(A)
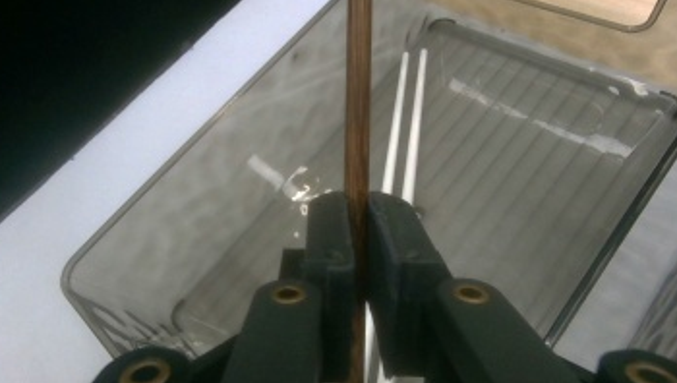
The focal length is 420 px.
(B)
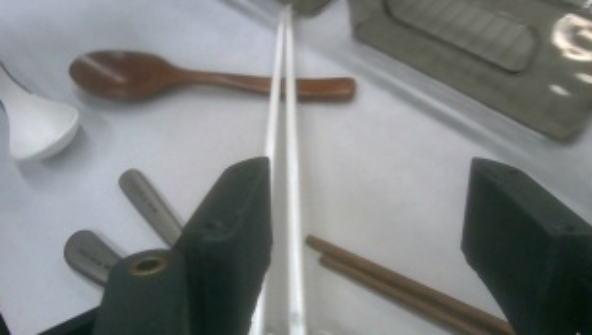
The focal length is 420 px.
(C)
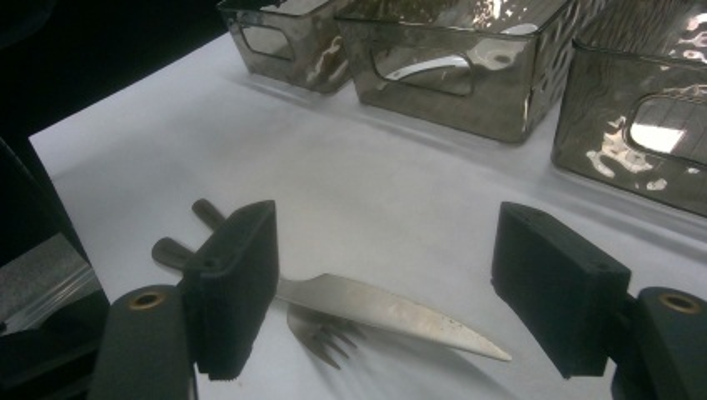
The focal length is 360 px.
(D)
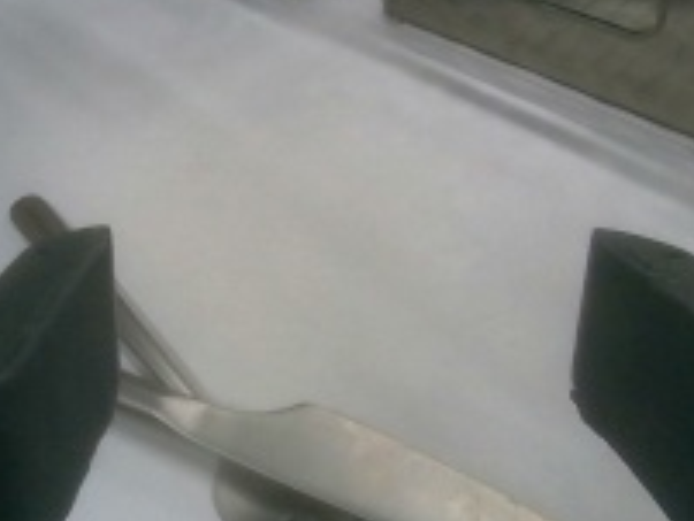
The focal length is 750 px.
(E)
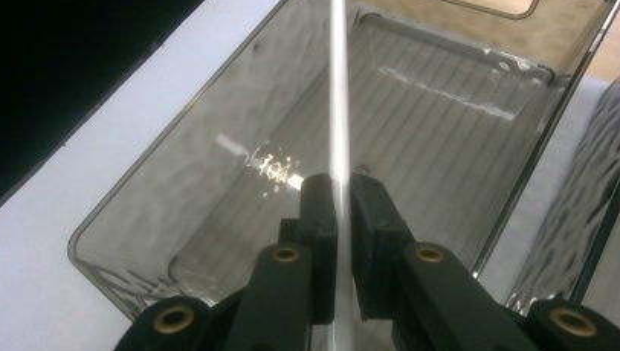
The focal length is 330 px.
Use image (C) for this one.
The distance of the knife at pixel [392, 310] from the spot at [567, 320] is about 101 millimetres.
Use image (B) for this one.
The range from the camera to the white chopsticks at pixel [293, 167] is 228 millimetres.
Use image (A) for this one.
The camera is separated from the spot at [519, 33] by 261 millimetres.
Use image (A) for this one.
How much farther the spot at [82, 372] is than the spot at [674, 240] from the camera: 30 millimetres.
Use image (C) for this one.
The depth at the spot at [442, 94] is 252 millimetres.
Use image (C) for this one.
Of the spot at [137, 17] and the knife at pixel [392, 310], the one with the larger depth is the spot at [137, 17].
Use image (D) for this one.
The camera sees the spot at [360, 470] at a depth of 172 millimetres.
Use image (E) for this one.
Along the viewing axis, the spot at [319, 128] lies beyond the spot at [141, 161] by 74 millimetres.
